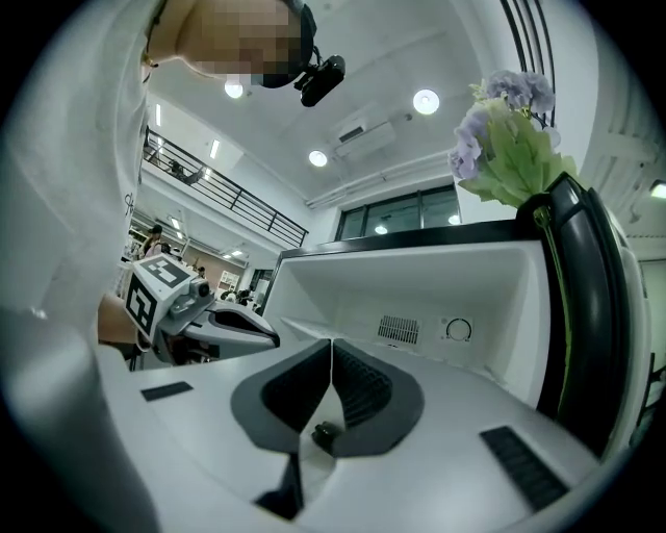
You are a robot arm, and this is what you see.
Prompt: camera-to-surface at [270, 142] minus camera-to-surface at [409, 125]? [feet] Roughly is fine.
Response: 3

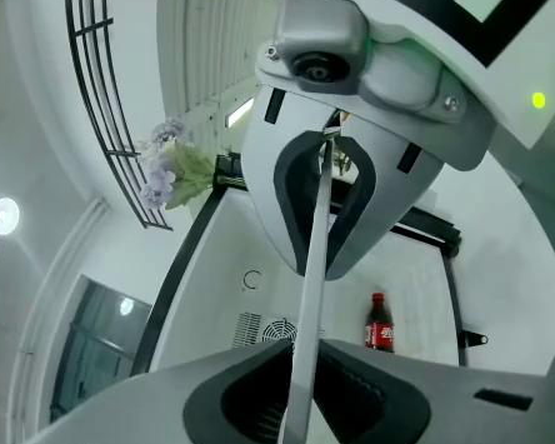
Prompt: camera-to-surface at [135, 193] minus camera-to-surface at [248, 213]? [feet] Roughly is fine.
Response: 8

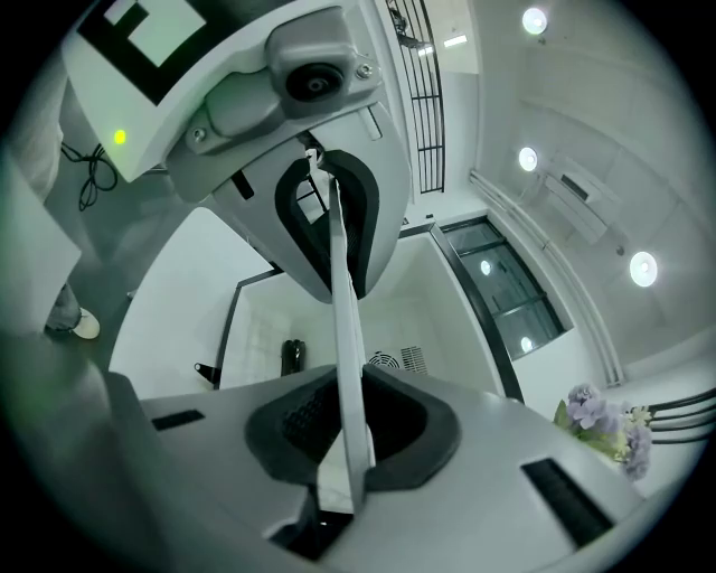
Prompt: camera-to-surface at [468, 254] minus camera-to-surface at [228, 358]? [feet] Roughly is fine.
Response: 11

